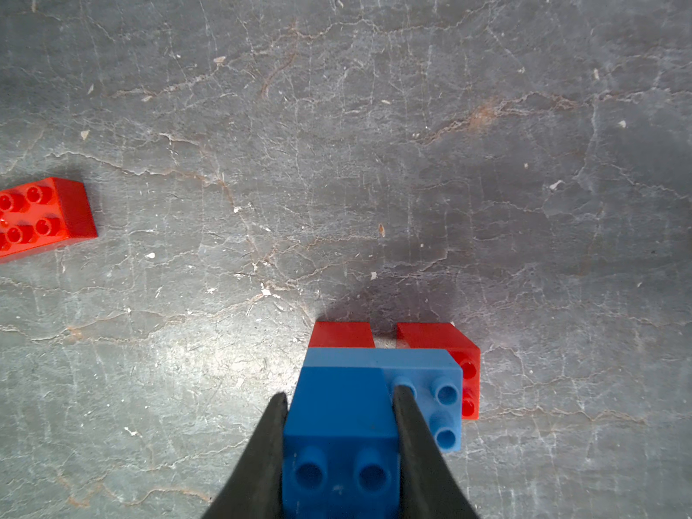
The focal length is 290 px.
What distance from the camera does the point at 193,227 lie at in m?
0.170

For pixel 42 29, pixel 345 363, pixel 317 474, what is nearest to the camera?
pixel 317 474

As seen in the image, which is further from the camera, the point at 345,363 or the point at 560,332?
the point at 560,332

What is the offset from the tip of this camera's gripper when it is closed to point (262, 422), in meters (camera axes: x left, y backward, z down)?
(0.020, 0.018, -0.007)

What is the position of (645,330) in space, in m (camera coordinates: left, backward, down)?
(-0.176, -0.179, 0.039)

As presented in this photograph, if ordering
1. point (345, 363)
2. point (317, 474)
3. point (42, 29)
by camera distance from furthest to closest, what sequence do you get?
point (42, 29) → point (345, 363) → point (317, 474)

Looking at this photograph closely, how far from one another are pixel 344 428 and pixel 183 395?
0.151 metres

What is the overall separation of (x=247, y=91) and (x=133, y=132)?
7.1cm

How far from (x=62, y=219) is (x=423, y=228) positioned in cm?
19.9

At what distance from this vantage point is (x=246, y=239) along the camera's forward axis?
17.1cm

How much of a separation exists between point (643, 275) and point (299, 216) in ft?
0.669

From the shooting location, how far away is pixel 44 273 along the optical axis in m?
0.171

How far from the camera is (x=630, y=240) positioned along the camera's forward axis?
0.175 meters

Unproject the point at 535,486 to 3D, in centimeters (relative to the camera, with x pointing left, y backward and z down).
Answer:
(-11.5, -18.5, 12.9)

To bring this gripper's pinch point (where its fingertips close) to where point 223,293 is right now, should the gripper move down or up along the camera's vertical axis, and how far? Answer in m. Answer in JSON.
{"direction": "up", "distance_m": 0.030}

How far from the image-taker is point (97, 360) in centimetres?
17.5

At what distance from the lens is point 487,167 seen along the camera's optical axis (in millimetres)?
170

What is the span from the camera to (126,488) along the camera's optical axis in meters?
0.182

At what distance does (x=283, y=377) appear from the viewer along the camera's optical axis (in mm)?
178

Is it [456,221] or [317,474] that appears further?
[456,221]

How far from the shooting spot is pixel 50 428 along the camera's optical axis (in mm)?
178

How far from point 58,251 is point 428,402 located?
0.222 m

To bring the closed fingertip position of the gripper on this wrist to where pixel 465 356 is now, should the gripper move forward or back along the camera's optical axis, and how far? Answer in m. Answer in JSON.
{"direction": "forward", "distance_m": 0.046}

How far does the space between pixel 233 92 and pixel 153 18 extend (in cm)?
6.0

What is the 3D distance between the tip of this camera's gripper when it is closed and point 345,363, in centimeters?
1.9

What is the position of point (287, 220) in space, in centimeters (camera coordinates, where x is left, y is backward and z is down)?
(3.5, -17.0, -2.2)

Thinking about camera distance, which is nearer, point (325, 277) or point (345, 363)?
point (345, 363)
